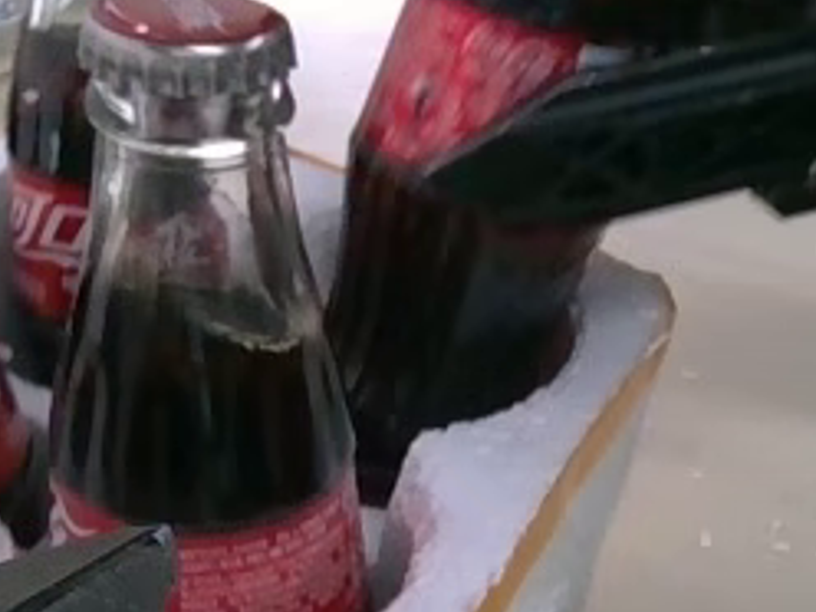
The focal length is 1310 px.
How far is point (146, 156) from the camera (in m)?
0.174
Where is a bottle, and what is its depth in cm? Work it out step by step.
Position in the image: (195, 399)
Edge pixels: (68, 344), (320, 319)
Span in the image = √((320 - 68)² + (344 - 319)²) = 253 px
Actual span ≈ 3.7 cm
Distance from the camera = focal length · actual span / span in the image = 1310 · 3.7 / 253 = 19.2 cm
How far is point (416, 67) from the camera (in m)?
0.232
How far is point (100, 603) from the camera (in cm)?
8.8
